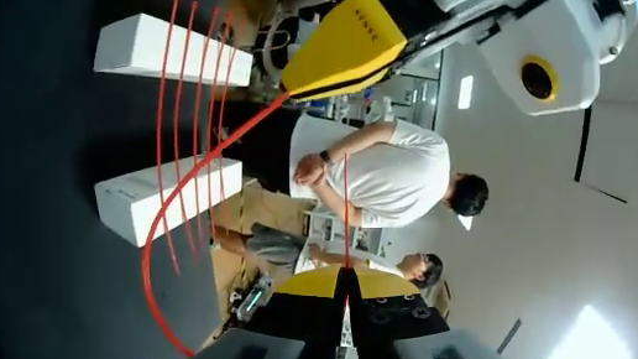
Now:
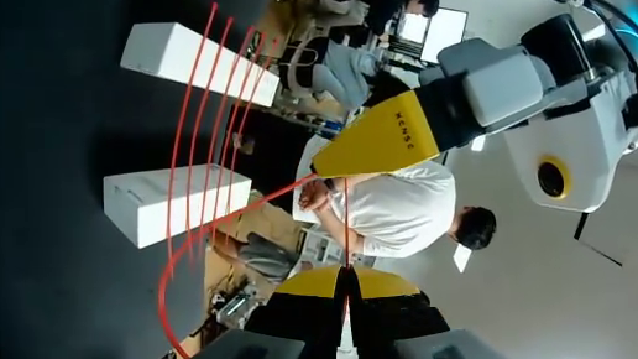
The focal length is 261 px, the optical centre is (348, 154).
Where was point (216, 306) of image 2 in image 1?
[235, 304]
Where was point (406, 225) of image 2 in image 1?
[404, 193]
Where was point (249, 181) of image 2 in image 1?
[239, 163]
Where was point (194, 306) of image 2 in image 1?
[208, 309]
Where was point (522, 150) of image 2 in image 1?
[501, 59]
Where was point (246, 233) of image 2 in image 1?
[250, 225]
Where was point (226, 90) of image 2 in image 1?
[201, 74]
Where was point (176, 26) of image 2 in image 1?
[142, 17]
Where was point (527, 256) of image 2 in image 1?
[530, 205]
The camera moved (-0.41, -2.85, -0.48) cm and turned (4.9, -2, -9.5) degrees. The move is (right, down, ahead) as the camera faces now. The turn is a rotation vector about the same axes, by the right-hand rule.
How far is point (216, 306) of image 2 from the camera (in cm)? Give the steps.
In image 1: (235, 304)
Lens distortion: too large to triangulate
Estimated depth ≈ 203.5 cm
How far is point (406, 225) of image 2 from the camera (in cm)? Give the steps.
In image 1: (404, 193)
Lens distortion: small
With the camera's turn undone = (404, 193) rotated by (-4.9, 2, 9.5) degrees = (405, 226)
Shift in x = 405 − 406 = -1 px, too small to triangulate
Estimated depth ≈ 94.2 cm
